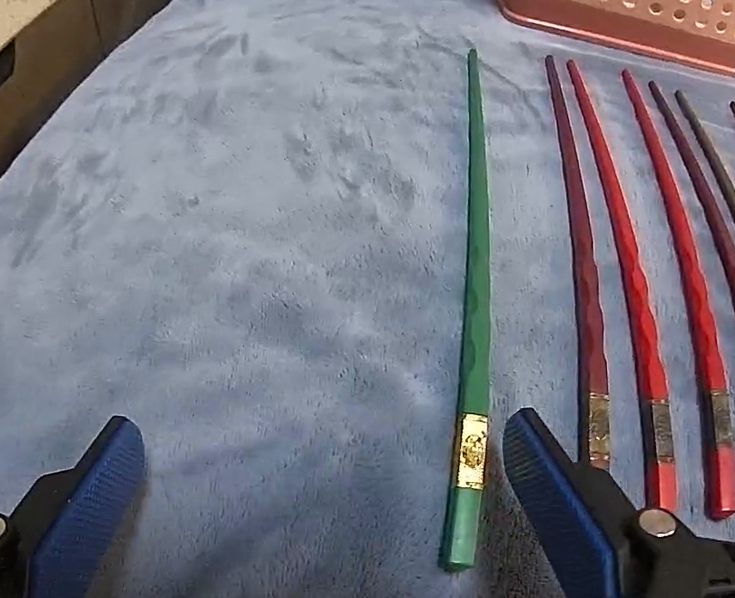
Query: Between the point at (106, 388) and the point at (352, 405), what's the distance? Use meters.
Result: 0.07
Query: distance from camera to the point at (445, 351)? Use meters.
Result: 0.15
Query: what's the real distance the point at (445, 351) to the point at (57, 423)
Use meters.
Result: 0.11
Query: From this vantage point, how far off is the point at (372, 333)? Use meters.
Result: 0.15
Query: what depth is the point at (473, 210) at
Use meters.
Result: 0.18
Query: Estimate how far from the lens the point at (57, 423) is. Use meters.
Result: 0.13
Query: Tell me how far into the scene the point at (352, 405) sits, measured from the camera. Use meters.
Result: 0.14
Query: How far away from the viewer does the point at (202, 269) sit? Use meters.
Result: 0.16
